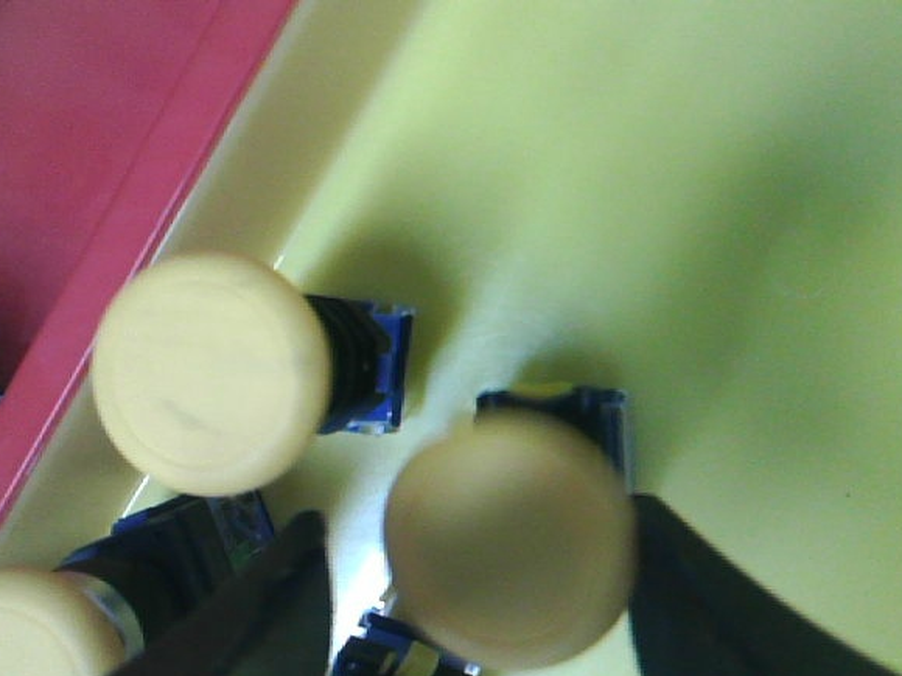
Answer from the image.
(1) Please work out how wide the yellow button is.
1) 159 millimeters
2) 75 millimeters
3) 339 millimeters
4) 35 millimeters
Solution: 4
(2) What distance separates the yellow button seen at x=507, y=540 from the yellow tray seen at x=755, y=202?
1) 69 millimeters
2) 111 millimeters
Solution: 2
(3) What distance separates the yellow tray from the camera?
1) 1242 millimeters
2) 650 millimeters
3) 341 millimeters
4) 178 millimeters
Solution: 4
